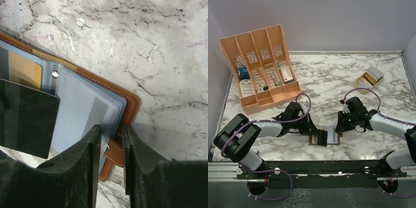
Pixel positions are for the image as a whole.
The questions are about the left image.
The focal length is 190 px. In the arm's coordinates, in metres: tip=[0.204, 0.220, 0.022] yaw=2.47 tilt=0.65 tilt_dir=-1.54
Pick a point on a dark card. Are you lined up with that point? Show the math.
Dark card: pixel (28, 118)
Going straight down, the gripper lands at: (113, 127)
Offset right in the picture ≈ -0.085 m
Offset up in the picture ≈ -0.005 m, after correcting for the viewing angle (in raw pixels, the point is above the landing spot)
Picture right, in the arm's axes = (cos(yaw), sin(yaw)) = (cos(2.47), sin(2.47)) = (-0.783, 0.622)
Picture up, in the arm's axes = (-sin(yaw), cos(yaw)) = (-0.622, -0.783)
Move = offset right × picture right + offset up × picture up = -0.085 × (-0.783, 0.622) + (-0.005) × (-0.622, -0.783) = (0.070, -0.049) m
Goal = tip + move = (0.204, 0.220) + (0.070, -0.049) = (0.274, 0.171) m
Length of the move = √(0.070² + (-0.049)²) = 0.085 m
Lined up (within 0.02 m)? 0.085 ≥ 0.02, so no
